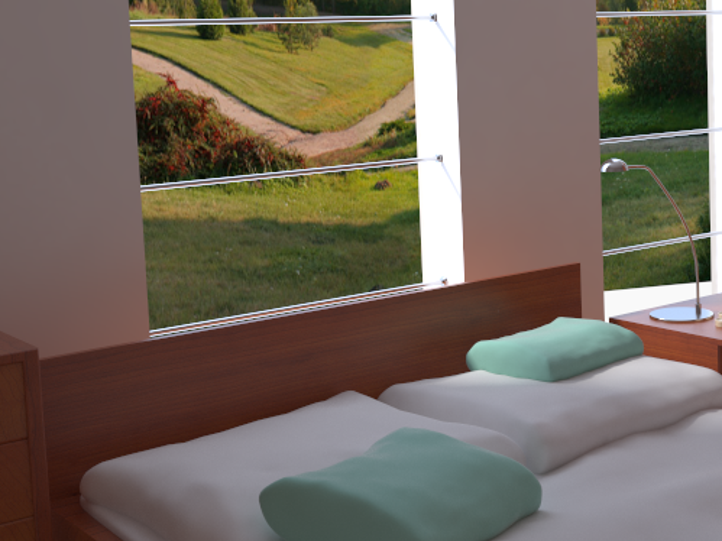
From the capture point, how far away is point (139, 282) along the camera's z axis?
290 cm

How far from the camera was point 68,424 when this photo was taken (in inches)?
102

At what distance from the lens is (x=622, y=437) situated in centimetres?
263

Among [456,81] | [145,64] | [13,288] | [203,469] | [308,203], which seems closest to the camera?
[203,469]

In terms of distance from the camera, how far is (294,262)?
5481 millimetres

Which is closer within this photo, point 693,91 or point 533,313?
point 533,313

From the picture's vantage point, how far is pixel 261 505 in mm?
2123

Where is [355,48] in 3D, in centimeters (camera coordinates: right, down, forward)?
(-3, -95, 546)

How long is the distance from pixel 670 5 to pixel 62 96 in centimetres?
381

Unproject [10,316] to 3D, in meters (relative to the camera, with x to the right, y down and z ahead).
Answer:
(-0.72, 0.09, 2.75)

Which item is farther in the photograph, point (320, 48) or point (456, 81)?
point (320, 48)

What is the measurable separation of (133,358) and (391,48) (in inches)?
124

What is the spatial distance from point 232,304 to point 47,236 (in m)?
2.62

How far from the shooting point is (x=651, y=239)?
19.7ft

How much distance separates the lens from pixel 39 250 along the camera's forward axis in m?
2.77

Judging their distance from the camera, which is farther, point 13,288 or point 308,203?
point 308,203

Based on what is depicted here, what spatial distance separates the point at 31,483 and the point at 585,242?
1.81 metres

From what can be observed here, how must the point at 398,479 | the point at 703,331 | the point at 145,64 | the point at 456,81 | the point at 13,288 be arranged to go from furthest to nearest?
the point at 145,64 → the point at 456,81 → the point at 703,331 → the point at 13,288 → the point at 398,479

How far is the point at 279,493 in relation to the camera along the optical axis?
2095 mm

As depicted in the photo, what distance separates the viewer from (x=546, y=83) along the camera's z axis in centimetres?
349

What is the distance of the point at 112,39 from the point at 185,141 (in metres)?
2.40

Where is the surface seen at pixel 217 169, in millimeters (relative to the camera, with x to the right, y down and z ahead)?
(-580, -412, 5276)

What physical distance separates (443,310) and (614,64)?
311cm
